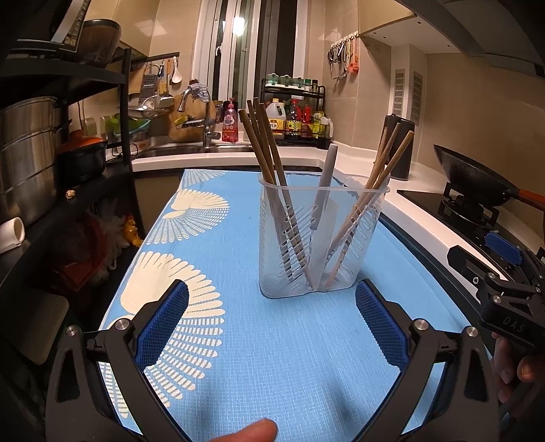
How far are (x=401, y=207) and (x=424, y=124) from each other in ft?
2.613

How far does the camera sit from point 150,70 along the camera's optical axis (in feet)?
3.068

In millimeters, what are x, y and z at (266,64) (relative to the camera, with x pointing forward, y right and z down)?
(1173, -45, -1103)

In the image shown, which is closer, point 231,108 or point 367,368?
point 367,368

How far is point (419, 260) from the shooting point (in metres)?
0.372

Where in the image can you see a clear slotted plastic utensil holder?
[320,238]

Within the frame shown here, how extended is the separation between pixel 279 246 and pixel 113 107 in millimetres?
1477

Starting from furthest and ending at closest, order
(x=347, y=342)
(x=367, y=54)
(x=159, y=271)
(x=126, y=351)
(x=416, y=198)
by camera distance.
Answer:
(x=367, y=54) > (x=416, y=198) > (x=159, y=271) > (x=347, y=342) > (x=126, y=351)

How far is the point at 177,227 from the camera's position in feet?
1.286

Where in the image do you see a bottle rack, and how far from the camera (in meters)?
[296, 115], 1.156 meters

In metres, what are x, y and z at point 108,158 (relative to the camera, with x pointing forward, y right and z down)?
(0.789, -0.841, -0.321)

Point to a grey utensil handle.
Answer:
(325,183)

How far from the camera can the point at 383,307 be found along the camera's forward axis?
8.0cm

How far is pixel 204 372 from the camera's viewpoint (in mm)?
163

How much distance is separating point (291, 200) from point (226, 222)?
250 millimetres

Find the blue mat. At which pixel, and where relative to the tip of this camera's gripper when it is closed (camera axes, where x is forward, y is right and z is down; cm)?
(272, 357), offset (5.8, 0.0, 11.0)

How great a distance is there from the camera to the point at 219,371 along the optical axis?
16.7 cm

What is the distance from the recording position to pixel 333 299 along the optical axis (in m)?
0.267

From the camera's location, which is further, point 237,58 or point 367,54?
point 237,58

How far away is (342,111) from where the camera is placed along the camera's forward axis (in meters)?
1.020

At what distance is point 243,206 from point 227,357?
1.192 feet
